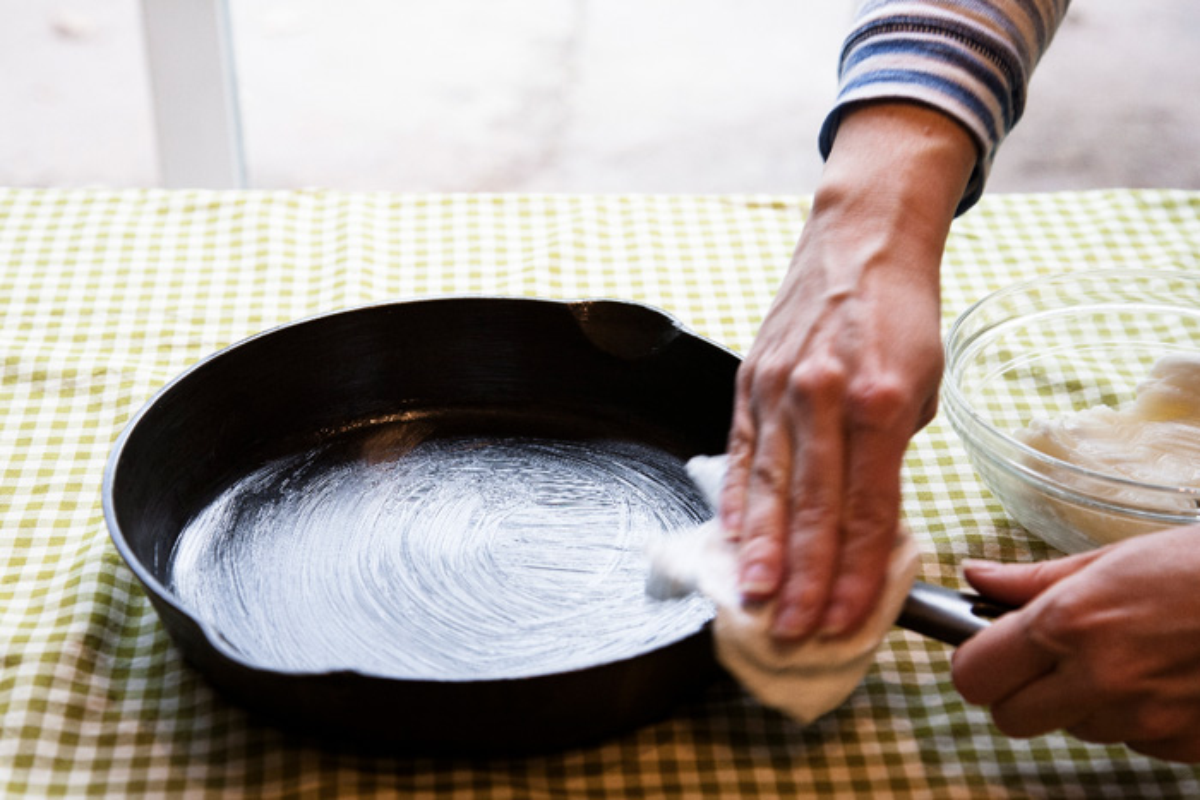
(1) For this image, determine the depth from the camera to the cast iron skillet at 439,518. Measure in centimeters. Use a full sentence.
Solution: The cast iron skillet at 439,518 lies at roughly 80.2 centimeters from the camera.
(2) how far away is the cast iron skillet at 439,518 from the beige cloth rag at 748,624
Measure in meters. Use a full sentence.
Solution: Measured in 3D, the distance from the beige cloth rag at 748,624 to the cast iron skillet at 439,518 is 0.178 meters.
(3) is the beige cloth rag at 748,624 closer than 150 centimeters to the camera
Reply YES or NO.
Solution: YES
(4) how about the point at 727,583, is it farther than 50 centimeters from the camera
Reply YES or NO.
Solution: YES
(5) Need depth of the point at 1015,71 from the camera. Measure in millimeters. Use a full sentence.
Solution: The camera is separated from the point at 1015,71 by 837 millimeters.
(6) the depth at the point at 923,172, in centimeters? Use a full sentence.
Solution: The camera sees the point at 923,172 at a depth of 78.9 centimeters.
